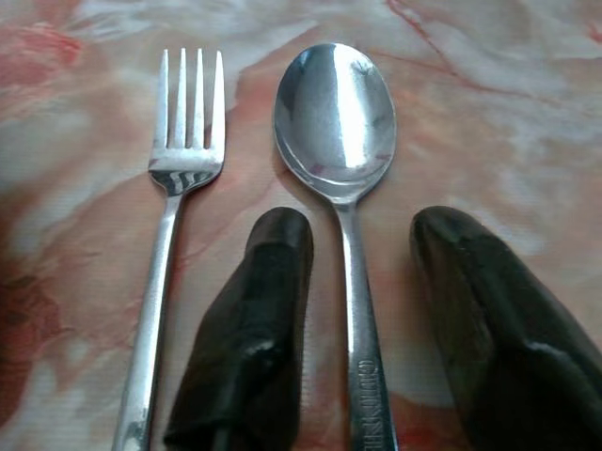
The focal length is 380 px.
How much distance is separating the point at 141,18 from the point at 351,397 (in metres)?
0.167

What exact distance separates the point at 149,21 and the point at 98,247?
110 millimetres

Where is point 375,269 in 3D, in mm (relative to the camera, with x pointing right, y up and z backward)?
(20, -12, -100)

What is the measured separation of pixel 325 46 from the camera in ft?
0.432

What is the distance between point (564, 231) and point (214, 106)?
0.116 meters

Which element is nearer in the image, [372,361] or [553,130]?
[372,361]

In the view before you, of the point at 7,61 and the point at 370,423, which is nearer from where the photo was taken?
the point at 370,423

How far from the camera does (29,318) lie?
89mm

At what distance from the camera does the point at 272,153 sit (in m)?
0.120

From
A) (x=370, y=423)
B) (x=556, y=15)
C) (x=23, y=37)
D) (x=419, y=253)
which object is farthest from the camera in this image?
(x=556, y=15)

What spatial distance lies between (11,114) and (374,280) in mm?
129

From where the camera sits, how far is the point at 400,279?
99 millimetres

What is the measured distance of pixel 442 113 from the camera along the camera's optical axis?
13.7 centimetres

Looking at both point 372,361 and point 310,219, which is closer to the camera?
point 372,361

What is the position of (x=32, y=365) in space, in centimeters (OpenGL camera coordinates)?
(-5.9, -3.1, -8.3)

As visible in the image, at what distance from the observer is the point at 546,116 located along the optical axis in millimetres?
141

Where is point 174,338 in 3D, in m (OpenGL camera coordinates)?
(-0.029, -0.027, -0.087)

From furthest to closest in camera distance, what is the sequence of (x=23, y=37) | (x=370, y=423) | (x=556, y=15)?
(x=556, y=15)
(x=23, y=37)
(x=370, y=423)

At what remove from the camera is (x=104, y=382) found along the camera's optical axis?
0.082m

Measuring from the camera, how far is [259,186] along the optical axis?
113 millimetres

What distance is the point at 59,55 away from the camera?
14.3 centimetres

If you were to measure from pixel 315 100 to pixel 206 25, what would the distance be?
0.069 metres

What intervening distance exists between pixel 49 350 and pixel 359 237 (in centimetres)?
7.9
